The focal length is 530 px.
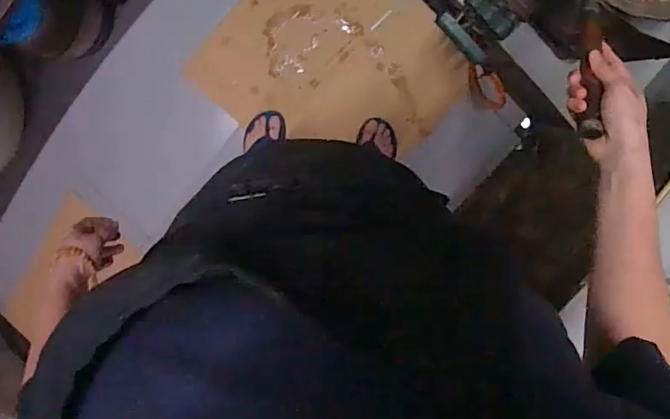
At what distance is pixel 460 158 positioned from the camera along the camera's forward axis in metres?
1.322

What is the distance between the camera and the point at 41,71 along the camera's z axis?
1.145m

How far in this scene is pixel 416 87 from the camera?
4.244 feet

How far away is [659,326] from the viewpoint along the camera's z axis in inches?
14.04

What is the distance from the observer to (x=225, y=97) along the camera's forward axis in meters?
1.319

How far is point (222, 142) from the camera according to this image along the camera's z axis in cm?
132.1

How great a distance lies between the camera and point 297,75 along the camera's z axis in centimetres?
129.1

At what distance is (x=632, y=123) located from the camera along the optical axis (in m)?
0.409

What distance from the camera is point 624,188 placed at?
1.341 ft
